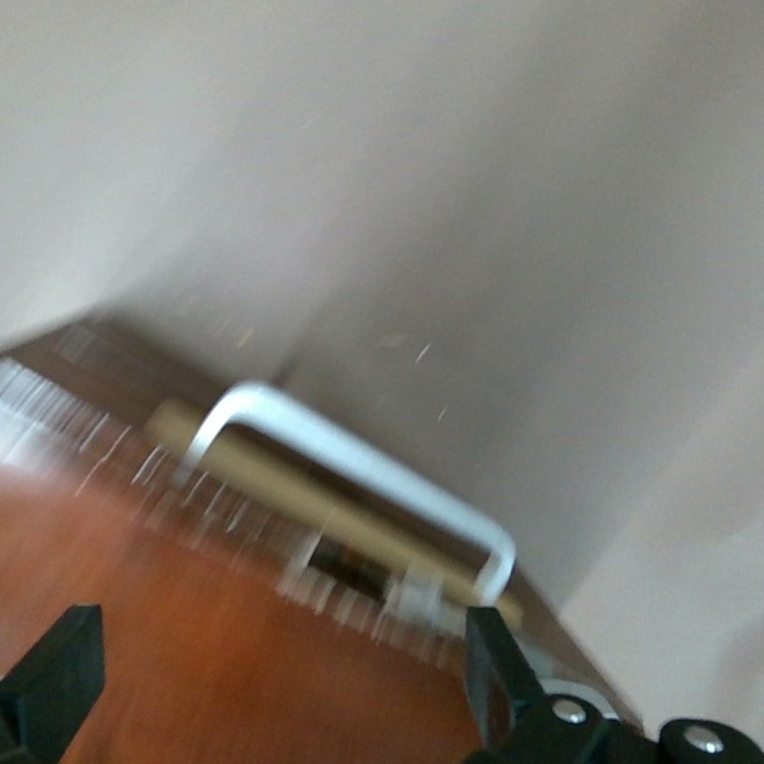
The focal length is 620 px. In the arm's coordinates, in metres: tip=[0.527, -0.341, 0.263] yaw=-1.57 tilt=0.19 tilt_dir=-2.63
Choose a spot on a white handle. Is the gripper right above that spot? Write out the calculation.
White handle: pixel (258, 406)
Going straight down, the gripper lands at: (277, 461)
Gap right in the picture ≈ -0.008 m
Gap up in the picture ≈ 0.027 m
Picture right, in the arm's axes = (cos(yaw), sin(yaw)) = (cos(-1.57), sin(-1.57)) = (0.001, -1.000)
Picture up, in the arm's axes = (-sin(yaw), cos(yaw)) = (1.000, 0.001)
Move = gap right * picture right + gap up * picture up = -0.008 * (0.001, -1.000) + 0.027 * (1.000, 0.001) = (0.027, 0.008) m
Goal = tip + move = (0.527, -0.341) + (0.027, 0.008) = (0.554, -0.333) m
Distance to move = sqrt(0.027^2 + 0.008^2) = 0.028 m
Lined up (within 0.02 m)? 0.028 >= 0.02, so no
